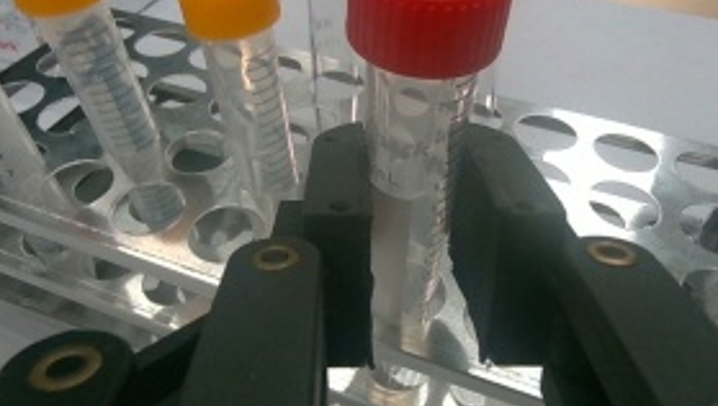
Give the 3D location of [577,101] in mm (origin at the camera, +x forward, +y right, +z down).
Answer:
(304, 121, -56)

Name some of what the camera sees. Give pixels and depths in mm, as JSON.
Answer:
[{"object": "metal rack", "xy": [649, 188], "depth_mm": 151}, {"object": "red-capped tube", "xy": [418, 111], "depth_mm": 69}]

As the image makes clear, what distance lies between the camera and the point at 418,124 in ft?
0.233

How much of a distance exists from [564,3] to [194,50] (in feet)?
0.942

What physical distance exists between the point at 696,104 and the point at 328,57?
0.233 metres

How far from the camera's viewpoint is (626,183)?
0.153 m

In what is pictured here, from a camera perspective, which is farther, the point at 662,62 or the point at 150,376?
the point at 662,62

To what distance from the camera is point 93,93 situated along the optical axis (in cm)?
14.6

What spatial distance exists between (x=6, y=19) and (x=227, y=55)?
238 millimetres

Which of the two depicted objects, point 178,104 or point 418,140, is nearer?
point 418,140

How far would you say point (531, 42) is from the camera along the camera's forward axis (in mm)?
347

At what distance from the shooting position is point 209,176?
0.155 m

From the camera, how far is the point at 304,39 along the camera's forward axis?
345 millimetres

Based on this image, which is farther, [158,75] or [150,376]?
[158,75]

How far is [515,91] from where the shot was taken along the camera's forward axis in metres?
0.310

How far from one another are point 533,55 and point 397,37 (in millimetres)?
307

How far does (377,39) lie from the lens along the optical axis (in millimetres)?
60

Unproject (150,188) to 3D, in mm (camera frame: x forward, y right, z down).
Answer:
(152, -56, -4)
